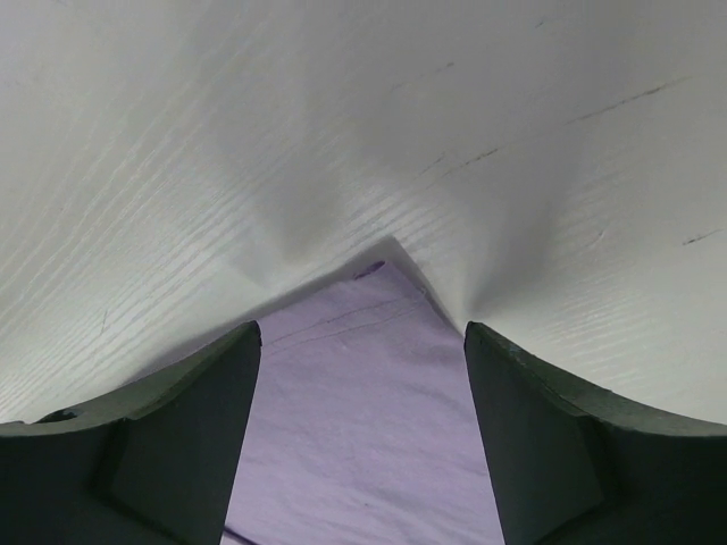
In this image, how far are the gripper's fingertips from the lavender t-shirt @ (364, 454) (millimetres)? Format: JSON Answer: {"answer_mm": 106}
